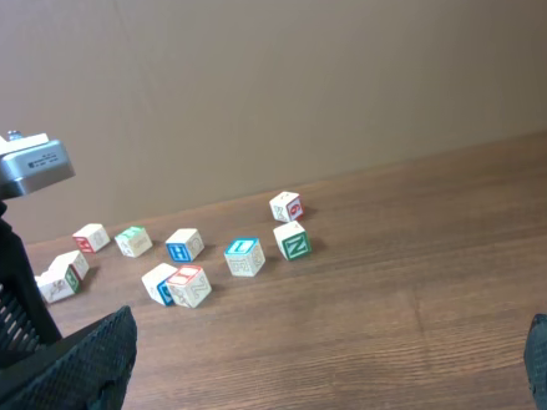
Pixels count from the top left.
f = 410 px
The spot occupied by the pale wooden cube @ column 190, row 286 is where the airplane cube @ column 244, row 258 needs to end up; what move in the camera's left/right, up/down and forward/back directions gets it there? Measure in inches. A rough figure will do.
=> left 2 in, down 1 in, back 1 in
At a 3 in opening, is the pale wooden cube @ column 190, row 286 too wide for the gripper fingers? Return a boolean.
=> false
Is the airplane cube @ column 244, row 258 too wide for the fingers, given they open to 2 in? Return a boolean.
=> false
